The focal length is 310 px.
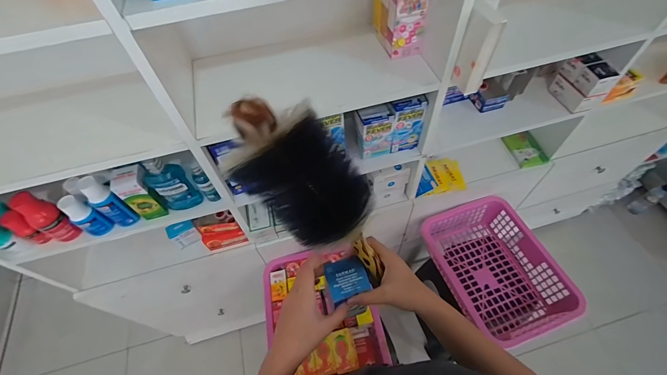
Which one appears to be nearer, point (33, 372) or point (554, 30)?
point (554, 30)

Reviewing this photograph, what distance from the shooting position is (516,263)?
105.1 centimetres

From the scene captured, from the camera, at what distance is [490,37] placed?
19.71 inches

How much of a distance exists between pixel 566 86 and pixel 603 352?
116.5 cm

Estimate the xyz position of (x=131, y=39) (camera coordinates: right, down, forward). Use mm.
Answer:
(-257, -188, 399)

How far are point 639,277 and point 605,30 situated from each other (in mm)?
1304

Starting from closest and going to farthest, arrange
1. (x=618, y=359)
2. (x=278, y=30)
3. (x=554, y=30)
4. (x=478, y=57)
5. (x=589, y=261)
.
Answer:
(x=478, y=57)
(x=278, y=30)
(x=554, y=30)
(x=618, y=359)
(x=589, y=261)

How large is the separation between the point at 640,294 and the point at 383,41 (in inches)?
65.11

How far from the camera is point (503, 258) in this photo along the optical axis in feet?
3.51

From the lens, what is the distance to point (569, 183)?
4.778 feet

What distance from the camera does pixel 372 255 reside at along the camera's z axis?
440mm

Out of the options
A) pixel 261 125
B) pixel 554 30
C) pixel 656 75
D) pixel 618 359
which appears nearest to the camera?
pixel 261 125

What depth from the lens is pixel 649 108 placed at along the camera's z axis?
1170 millimetres

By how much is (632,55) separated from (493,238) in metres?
0.63

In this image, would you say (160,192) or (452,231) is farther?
(452,231)

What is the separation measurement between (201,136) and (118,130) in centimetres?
18.8

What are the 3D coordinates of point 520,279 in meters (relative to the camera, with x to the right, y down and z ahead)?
(0.607, 0.299, 1.019)

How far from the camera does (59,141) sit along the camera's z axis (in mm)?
593

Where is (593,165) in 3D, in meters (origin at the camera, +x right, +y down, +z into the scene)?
(1.118, -0.094, 1.352)

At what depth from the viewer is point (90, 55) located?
1.989 feet

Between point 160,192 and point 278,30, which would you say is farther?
point 278,30

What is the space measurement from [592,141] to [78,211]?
179.4cm

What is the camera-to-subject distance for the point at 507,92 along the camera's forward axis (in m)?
0.83
